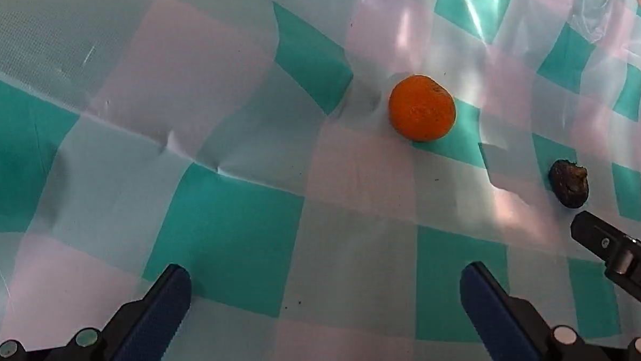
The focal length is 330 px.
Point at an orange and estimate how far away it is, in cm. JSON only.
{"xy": [421, 108], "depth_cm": 17.8}
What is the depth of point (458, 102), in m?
0.221
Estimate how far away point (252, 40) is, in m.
0.125
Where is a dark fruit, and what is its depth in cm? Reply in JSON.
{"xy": [570, 183], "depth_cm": 18.9}
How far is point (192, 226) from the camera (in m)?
0.127
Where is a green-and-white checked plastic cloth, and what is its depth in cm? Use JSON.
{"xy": [157, 41], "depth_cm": 9.3}
